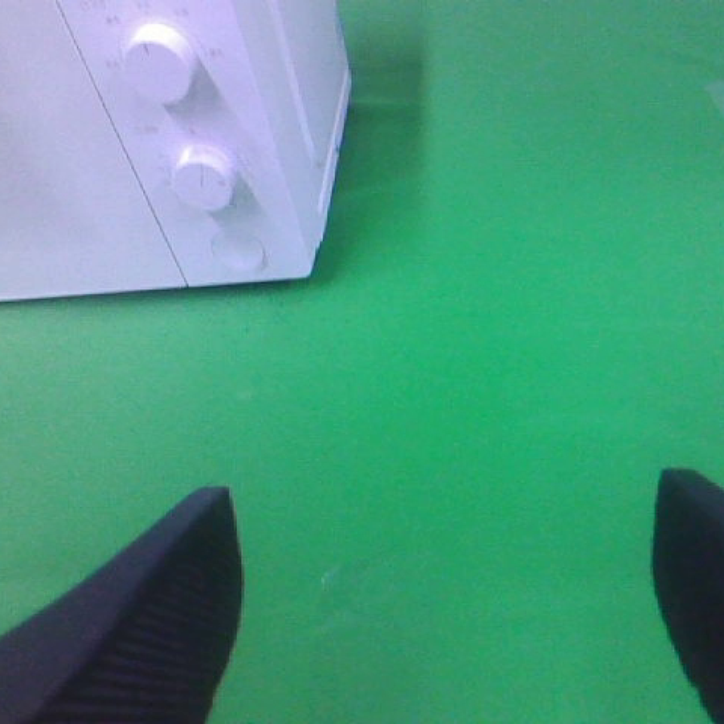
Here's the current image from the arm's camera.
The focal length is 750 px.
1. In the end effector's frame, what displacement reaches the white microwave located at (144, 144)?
16.7 centimeters to the left, 1.5 centimeters up, 37.7 centimeters forward
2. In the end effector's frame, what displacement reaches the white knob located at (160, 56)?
13.8 centimeters to the left, 6.6 centimeters up, 33.5 centimeters forward
